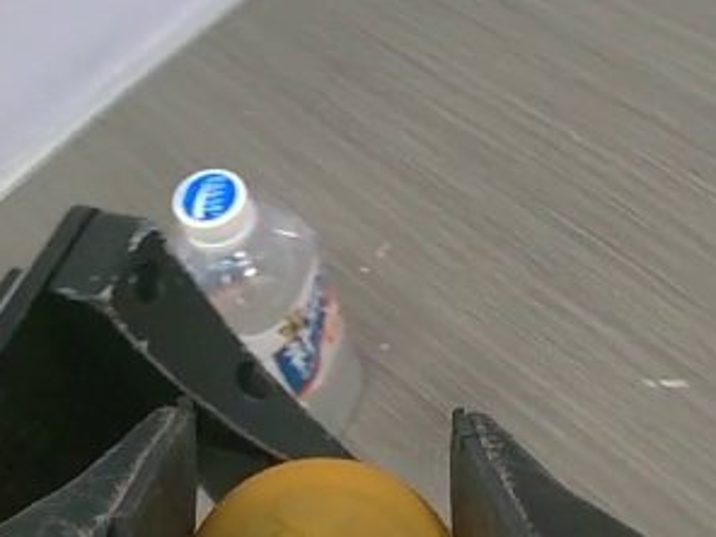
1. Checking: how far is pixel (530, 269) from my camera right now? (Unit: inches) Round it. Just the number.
22
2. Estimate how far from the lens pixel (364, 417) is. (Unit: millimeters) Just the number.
536
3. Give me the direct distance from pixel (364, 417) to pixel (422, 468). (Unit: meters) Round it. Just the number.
0.05
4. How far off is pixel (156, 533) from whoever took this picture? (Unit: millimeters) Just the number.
110
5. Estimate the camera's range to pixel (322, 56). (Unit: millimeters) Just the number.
684
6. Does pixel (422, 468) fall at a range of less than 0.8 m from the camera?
yep
